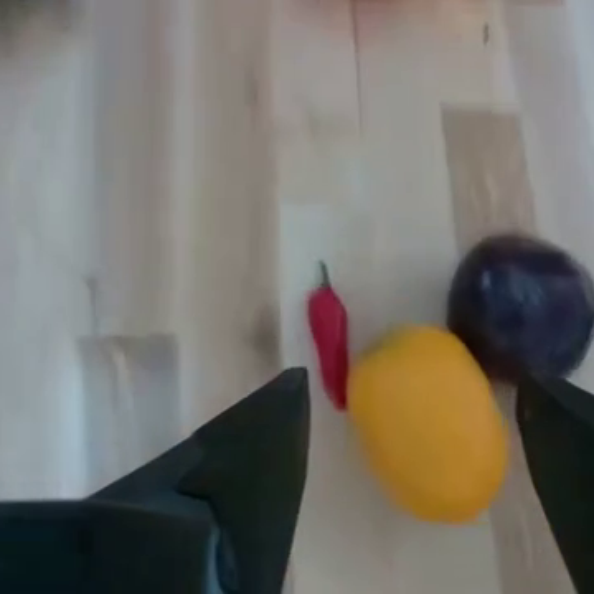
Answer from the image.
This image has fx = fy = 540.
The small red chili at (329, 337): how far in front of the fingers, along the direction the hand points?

Approx. 115 mm.

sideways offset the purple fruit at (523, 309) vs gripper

Right 51 mm.

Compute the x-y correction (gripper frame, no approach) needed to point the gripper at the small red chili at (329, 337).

Left 26 mm and down 38 mm.

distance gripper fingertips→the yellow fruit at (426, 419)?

Approx. 86 mm.

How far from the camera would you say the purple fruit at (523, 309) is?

Approx. 207 mm.

